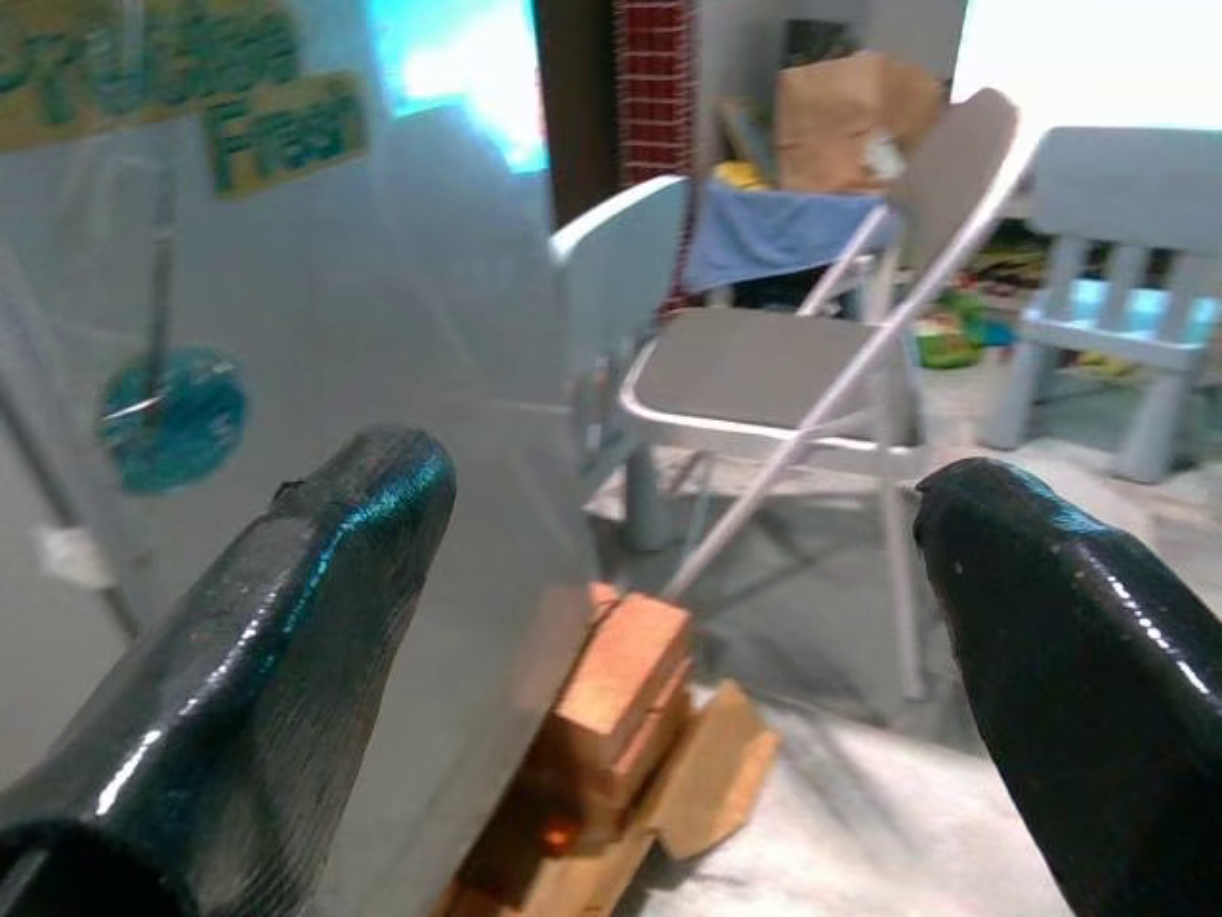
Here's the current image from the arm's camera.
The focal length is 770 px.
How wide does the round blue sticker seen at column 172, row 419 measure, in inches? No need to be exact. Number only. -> 3
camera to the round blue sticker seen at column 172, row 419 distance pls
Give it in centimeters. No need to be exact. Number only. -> 35
